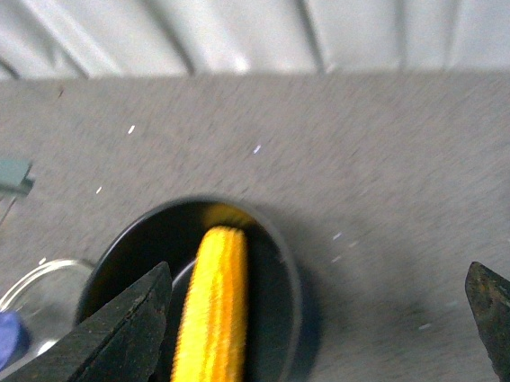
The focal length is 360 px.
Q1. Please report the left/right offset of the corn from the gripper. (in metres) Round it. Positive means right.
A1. -0.06

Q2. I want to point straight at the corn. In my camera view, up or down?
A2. down

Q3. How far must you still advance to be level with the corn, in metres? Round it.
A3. 0.11

